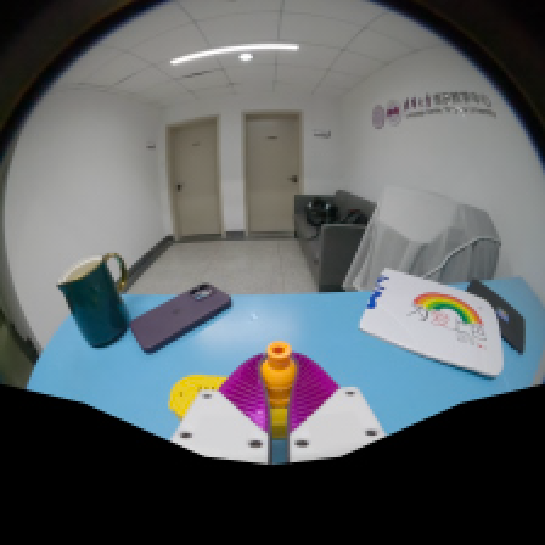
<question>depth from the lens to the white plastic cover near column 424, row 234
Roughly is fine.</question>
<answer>600 millimetres</answer>
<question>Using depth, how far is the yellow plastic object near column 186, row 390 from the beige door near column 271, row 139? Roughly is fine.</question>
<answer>3581 millimetres</answer>
